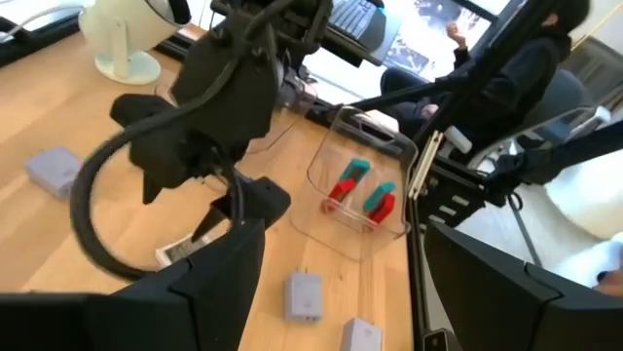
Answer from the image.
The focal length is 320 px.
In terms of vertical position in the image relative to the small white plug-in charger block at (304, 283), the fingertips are further up.
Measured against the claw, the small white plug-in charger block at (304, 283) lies left.
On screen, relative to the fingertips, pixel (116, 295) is lower.
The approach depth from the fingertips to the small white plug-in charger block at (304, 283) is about 10 in.
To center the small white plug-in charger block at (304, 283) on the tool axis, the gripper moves 1 in to the left and 8 in down.
